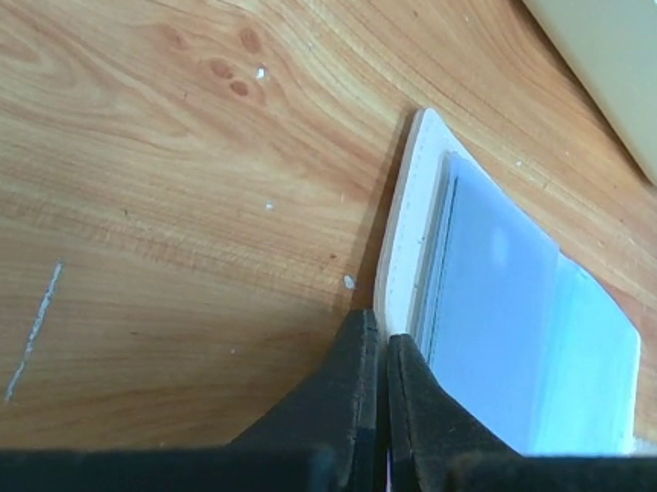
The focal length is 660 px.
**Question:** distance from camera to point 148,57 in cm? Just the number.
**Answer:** 12.7

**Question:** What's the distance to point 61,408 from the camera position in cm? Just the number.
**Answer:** 11.1

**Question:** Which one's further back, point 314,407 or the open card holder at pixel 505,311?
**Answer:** open card holder at pixel 505,311

